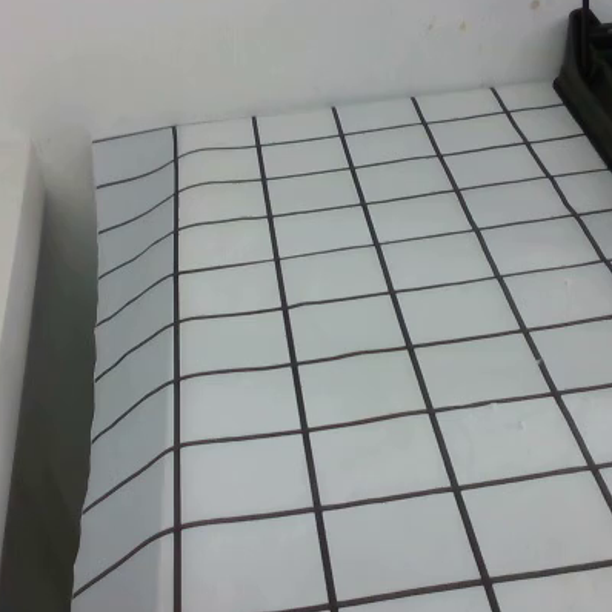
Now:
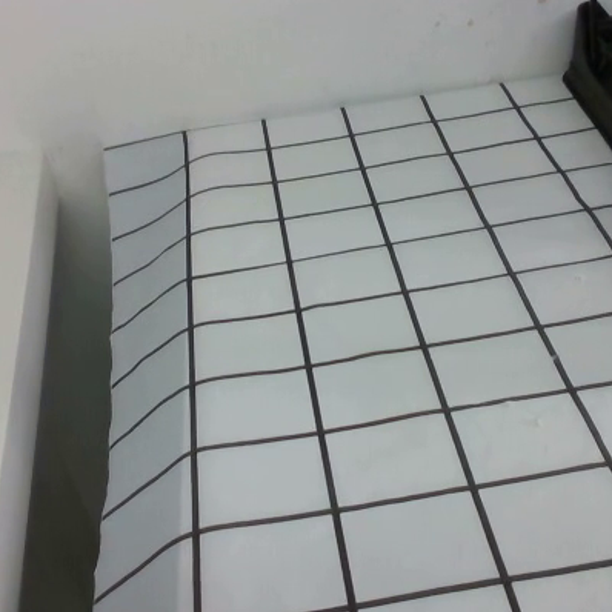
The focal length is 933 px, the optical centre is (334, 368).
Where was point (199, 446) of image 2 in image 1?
[182, 442]
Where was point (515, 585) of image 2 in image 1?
[496, 586]
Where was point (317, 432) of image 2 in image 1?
[301, 430]
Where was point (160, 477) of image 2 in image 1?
[142, 472]
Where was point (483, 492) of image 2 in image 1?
[466, 494]
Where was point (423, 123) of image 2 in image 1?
[414, 125]
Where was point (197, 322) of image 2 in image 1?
[183, 317]
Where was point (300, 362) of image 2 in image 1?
[286, 359]
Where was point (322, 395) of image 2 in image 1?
[307, 394]
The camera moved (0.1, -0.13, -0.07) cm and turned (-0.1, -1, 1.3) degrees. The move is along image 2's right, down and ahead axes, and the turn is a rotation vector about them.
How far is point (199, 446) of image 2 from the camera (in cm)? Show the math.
Match in image 1: (182, 442)
Lens distortion: small
Without the rotation = (182, 442) rotated by (0.1, 1, -1.3) degrees = (200, 443)
Shift in y = 443 - 446 = -3 px, too small to triangulate
Estimated depth ≈ 36.2 cm
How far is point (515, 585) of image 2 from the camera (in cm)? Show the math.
Match in image 1: (496, 586)
Lens distortion: small
Without the rotation = (496, 586) rotated by (0.1, 1, -1.3) degrees = (518, 581)
Shift in y = 581 - 585 = -4 px, too small to triangulate
Estimated depth ≈ 30.1 cm
